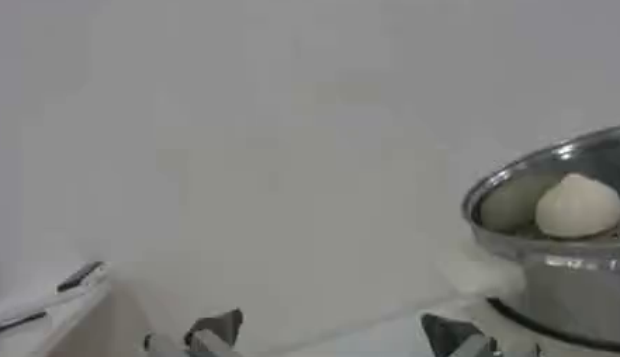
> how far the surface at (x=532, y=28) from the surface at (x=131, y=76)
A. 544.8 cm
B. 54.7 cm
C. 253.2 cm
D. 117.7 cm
B
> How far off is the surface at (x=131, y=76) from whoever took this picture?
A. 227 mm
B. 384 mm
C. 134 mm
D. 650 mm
D
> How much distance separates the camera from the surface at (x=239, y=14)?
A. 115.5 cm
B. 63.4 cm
B
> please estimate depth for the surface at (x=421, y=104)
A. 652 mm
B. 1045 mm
A
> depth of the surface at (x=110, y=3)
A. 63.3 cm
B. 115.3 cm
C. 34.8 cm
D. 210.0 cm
A
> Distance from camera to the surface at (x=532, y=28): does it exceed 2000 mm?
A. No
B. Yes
A
